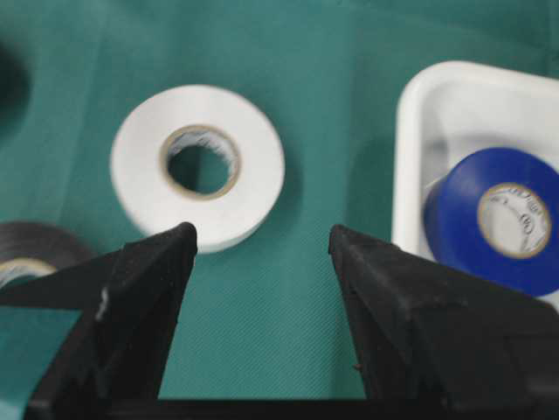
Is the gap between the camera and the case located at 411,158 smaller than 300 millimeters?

yep

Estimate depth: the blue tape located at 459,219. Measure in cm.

26.1

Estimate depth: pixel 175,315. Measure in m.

0.133

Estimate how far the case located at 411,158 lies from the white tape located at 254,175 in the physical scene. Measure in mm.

69

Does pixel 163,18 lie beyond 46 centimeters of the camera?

nope

